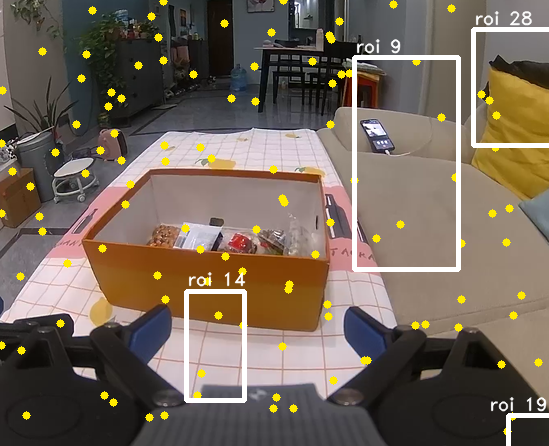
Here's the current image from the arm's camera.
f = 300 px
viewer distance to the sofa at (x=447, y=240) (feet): 2
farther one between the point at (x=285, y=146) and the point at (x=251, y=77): point at (x=251, y=77)
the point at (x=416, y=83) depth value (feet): 7
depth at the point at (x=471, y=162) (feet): 3
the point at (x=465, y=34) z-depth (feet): 6
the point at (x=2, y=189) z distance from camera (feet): 4
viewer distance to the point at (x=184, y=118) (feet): 10
